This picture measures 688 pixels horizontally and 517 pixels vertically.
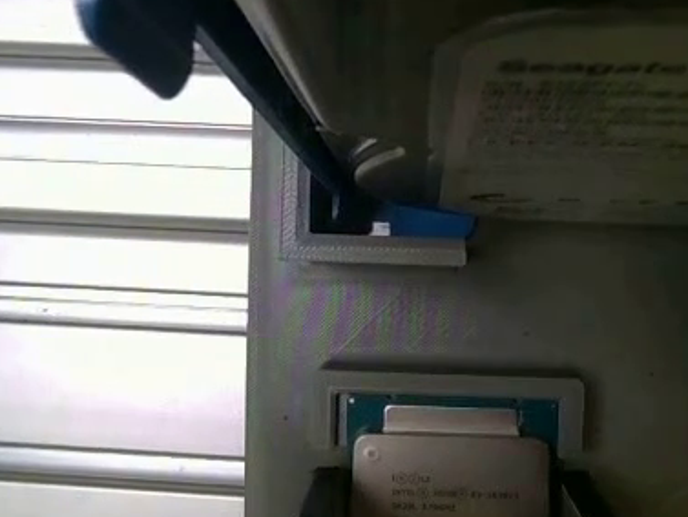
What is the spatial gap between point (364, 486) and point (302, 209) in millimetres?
62

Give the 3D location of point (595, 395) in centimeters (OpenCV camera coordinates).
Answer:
(5.7, 3.1, 15.8)

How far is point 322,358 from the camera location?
164mm

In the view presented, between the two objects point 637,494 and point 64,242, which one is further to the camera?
point 64,242

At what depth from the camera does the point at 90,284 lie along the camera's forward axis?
0.587ft

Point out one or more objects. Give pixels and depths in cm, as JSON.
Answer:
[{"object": "pale grey holder", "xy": [464, 384], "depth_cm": 15.2}, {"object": "cpu", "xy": [449, 505], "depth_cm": 14.7}]

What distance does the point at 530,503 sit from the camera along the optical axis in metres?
0.144

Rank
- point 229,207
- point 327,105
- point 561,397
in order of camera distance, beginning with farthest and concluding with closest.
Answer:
1. point 229,207
2. point 561,397
3. point 327,105

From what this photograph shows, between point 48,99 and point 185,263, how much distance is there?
52 mm

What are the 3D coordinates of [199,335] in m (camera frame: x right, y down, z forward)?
(-0.035, 0.019, 0.175)

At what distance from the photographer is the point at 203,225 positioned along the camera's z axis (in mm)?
175

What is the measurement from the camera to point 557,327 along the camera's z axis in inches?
6.25

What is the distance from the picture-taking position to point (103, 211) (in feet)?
0.585

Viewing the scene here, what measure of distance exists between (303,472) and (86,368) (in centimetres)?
6.0

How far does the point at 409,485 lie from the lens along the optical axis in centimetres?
14.8

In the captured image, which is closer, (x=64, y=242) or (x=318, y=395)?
(x=318, y=395)

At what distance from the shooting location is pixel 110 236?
178 mm
